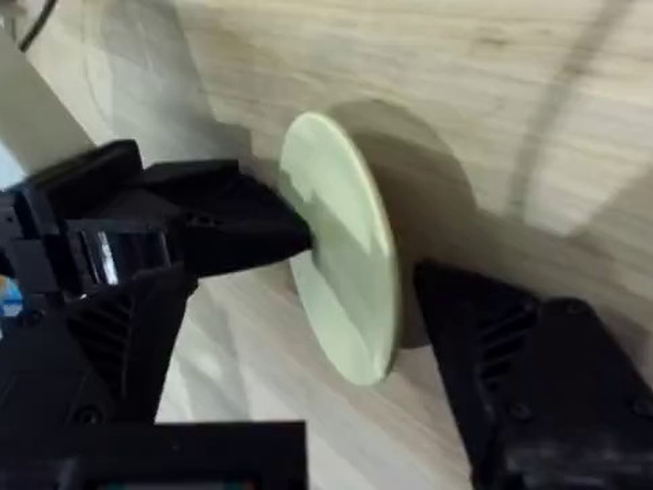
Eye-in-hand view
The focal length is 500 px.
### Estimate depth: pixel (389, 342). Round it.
Maybe 17 cm.

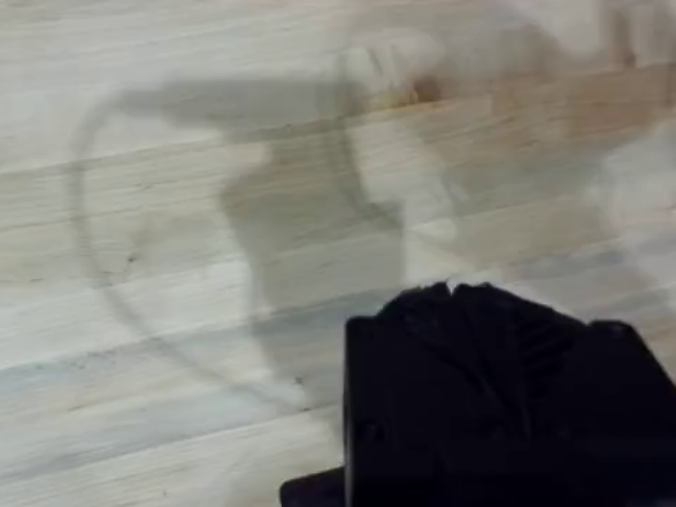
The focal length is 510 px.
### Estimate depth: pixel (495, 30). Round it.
Maybe 39 cm.

